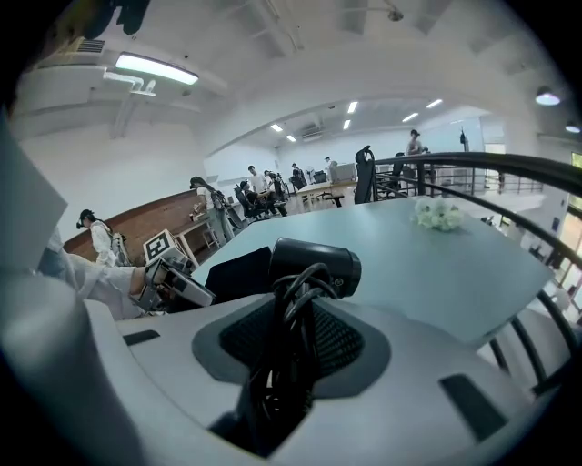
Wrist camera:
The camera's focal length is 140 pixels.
Is the surface at column 374, row 205 nearer to the point the photo was taken from than the surface at column 303, row 134? Return a boolean. Answer: true
What's the 3D distance the surface at column 374, row 205 to the surface at column 299, row 238? (Unit: millimetres) Roughly is fine. Number only. Answer: 491
Let me check the distance from the surface at column 303, row 134 to the surface at column 361, row 246. (Unit: millimetres) Roughly is fine. Number only. Answer: 6521
